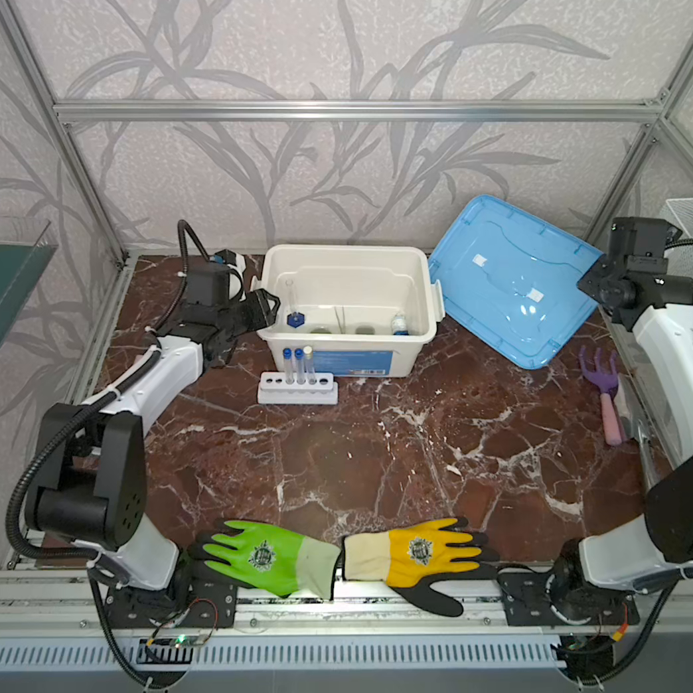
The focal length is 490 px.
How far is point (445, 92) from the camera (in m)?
0.97
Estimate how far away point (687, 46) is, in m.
0.89
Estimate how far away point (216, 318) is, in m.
0.72
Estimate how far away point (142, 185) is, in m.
1.13
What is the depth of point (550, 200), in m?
1.18
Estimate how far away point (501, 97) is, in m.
0.98
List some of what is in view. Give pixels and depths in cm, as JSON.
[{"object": "blue handled metal tweezers", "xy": [327, 457], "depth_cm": 90.8}]
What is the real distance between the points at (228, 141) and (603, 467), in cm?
98.2
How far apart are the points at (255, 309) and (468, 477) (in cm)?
49.0
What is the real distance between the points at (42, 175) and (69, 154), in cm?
7.7
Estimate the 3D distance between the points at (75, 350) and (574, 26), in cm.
119.9
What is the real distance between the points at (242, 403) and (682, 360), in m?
0.74
